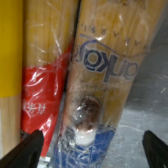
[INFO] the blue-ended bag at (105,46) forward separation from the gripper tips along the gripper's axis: 1.9 cm
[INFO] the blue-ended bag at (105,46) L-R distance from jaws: right: 1.0 cm
